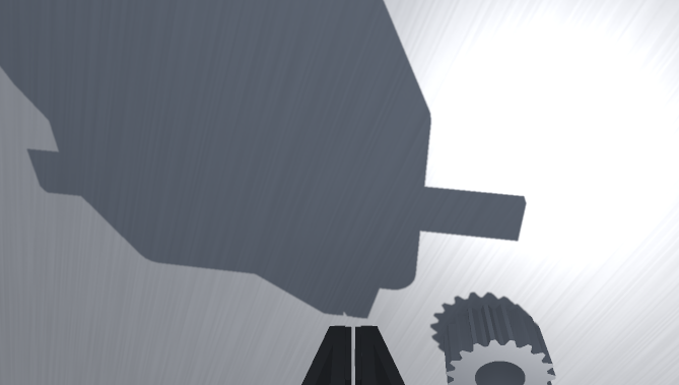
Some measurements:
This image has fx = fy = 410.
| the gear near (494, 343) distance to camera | 10.3 cm |
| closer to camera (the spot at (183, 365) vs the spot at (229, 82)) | the spot at (229, 82) |
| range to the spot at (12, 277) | 13.9 cm |
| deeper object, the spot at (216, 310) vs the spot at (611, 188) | the spot at (216, 310) |
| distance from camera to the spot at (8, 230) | 13.0 cm |
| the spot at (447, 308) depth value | 11.6 cm |
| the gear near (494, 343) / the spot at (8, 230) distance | 14.4 cm |
